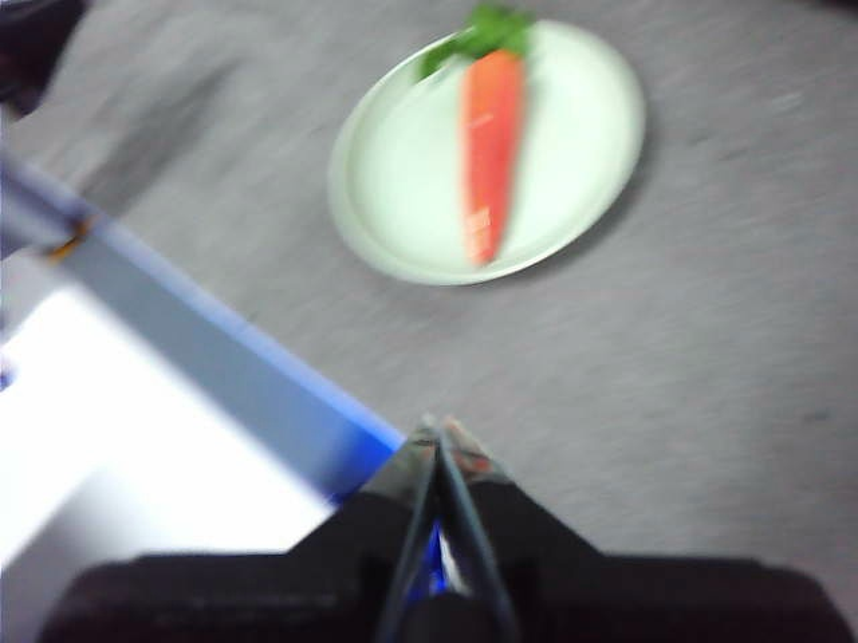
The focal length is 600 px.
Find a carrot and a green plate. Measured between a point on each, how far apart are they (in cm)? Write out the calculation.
Carrot: pixel (492, 99), depth ≈ 38.9 cm
Green plate: pixel (394, 180), depth ≈ 43.4 cm
Offset in the image plane ≈ 7.8 cm
Depth offset = 43.4 − 38.9 = 4.5 cm
Straight-line distance = √(offset in the image plane² + depth offset²) = √(7.8² + 4.5²) = 9.0 cm
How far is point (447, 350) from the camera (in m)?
0.37
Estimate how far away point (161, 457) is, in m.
0.40
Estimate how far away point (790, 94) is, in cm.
37.4
